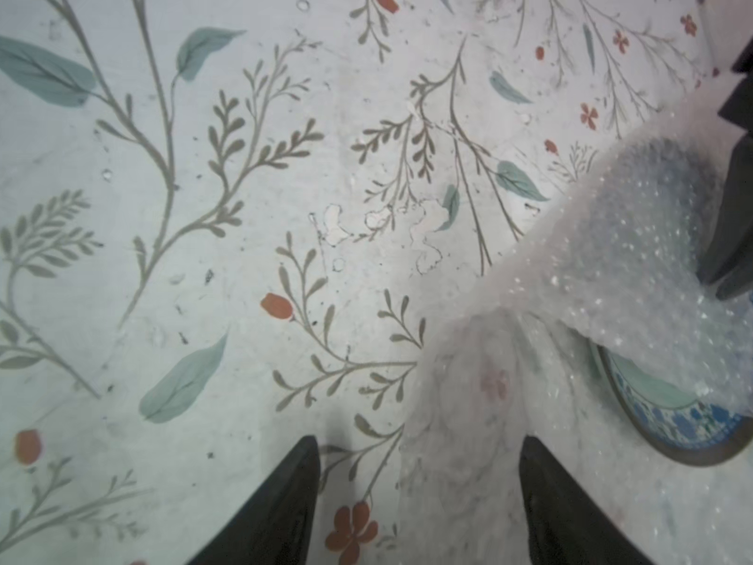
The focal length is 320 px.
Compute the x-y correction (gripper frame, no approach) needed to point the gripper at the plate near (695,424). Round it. right by 14 centimetres / down by 5 centimetres
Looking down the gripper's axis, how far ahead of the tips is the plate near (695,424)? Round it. 5 centimetres
